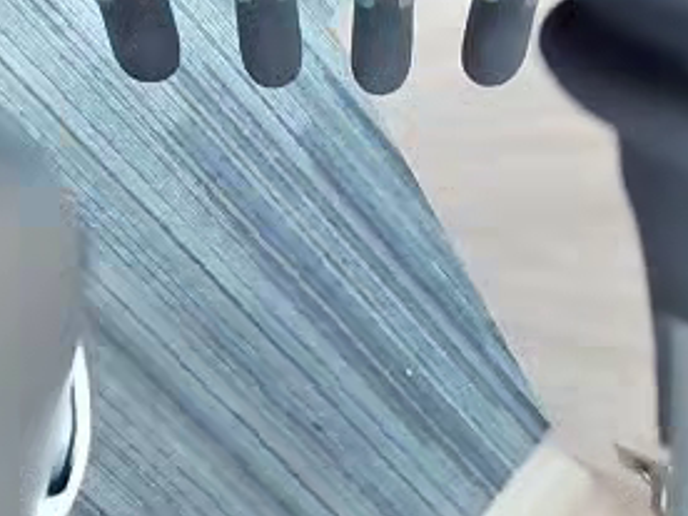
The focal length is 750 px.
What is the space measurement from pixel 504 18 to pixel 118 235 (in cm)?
49.9

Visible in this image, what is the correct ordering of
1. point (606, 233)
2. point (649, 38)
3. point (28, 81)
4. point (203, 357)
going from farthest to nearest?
point (203, 357)
point (28, 81)
point (606, 233)
point (649, 38)

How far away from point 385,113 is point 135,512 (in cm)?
36.0

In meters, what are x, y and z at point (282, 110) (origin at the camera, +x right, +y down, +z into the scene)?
(-0.050, -0.123, 0.627)

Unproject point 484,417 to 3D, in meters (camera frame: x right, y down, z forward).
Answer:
(0.129, 0.144, 0.699)

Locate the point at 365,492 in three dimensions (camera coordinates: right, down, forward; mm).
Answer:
(19, 198, 662)

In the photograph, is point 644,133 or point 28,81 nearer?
point 644,133

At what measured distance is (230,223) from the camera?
2.016ft

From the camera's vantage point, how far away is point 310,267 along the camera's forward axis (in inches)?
25.14

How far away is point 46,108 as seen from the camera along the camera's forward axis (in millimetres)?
566

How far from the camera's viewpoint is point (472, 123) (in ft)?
1.597

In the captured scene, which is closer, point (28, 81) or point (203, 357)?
point (28, 81)

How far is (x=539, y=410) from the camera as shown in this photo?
2.355 ft

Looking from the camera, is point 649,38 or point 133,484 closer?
point 649,38

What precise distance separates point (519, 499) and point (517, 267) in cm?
24.5

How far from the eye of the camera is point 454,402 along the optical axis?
0.688 metres

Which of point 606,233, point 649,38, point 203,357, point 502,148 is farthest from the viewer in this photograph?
point 203,357

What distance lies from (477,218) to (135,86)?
0.923 ft

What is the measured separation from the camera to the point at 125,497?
0.595 meters

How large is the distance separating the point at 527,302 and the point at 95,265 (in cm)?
32.6

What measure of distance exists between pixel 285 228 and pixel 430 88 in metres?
0.186

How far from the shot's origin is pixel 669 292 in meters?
0.060

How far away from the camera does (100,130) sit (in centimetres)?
57.8
